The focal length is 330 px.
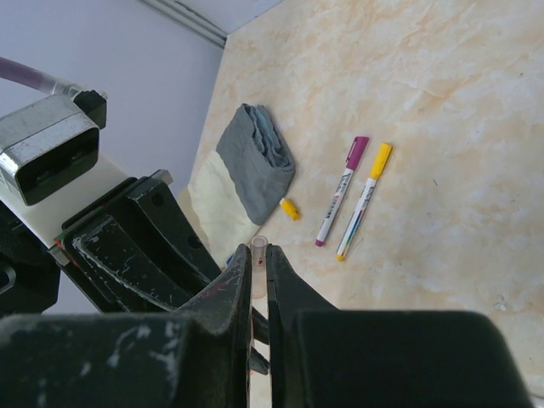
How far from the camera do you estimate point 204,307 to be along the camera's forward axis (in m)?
0.080

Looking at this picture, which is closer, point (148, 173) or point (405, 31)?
point (405, 31)

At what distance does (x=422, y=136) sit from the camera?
337 millimetres

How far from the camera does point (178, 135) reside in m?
0.821

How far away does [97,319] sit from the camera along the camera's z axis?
0.034 meters

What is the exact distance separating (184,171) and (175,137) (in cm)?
8.6

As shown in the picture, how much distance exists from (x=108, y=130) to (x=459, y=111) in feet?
2.246

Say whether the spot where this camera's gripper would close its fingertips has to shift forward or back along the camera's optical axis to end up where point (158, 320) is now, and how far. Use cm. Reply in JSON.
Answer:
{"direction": "back", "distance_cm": 11.5}

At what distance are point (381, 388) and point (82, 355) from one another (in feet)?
0.092

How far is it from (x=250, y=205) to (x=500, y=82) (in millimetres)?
339

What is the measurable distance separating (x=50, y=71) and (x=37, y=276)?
1.929ft

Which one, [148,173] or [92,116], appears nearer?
[92,116]

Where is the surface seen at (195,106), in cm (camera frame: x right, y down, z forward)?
(-19.4, -25.3, 83.8)

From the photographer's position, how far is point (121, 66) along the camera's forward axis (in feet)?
2.401

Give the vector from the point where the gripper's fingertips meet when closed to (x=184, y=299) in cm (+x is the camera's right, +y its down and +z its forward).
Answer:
(-4.5, 3.1, 3.3)

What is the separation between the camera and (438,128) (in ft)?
1.068

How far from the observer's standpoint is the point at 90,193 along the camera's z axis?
18.3 centimetres

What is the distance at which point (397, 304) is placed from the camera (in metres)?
0.318

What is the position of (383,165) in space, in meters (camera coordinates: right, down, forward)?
(0.121, -0.045, 0.359)

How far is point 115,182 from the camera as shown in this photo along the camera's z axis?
193mm

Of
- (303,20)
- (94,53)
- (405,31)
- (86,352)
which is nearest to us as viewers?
(86,352)

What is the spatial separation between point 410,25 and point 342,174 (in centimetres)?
18.7

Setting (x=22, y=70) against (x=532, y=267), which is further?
(x=532, y=267)

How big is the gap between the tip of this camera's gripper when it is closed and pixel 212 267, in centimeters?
6.0

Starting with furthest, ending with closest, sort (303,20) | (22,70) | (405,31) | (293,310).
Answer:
(303,20), (405,31), (22,70), (293,310)

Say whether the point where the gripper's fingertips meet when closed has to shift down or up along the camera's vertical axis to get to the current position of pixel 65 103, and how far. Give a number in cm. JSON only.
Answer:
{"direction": "up", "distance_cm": 6.7}

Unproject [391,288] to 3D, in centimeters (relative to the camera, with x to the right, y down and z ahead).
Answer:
(11.7, 8.0, 32.6)
